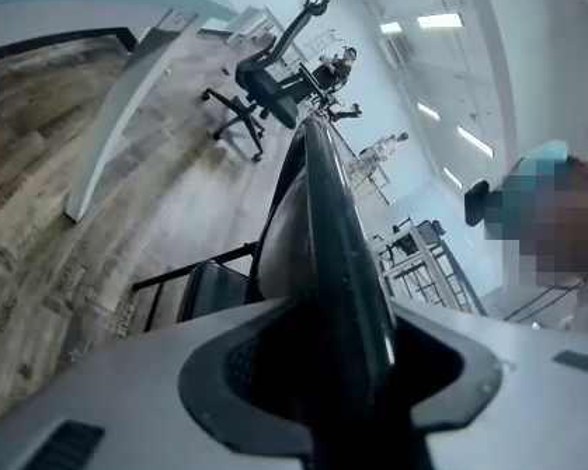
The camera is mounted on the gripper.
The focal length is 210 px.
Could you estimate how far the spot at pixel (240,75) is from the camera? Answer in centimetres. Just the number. 120.2
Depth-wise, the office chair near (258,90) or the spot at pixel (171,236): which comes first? spot at pixel (171,236)
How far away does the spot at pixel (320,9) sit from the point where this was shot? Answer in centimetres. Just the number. 94.1
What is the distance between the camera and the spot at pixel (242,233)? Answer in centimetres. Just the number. 121.4
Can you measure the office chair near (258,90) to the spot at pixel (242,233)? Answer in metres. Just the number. 0.944
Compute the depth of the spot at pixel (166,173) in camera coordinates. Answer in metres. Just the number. 0.959
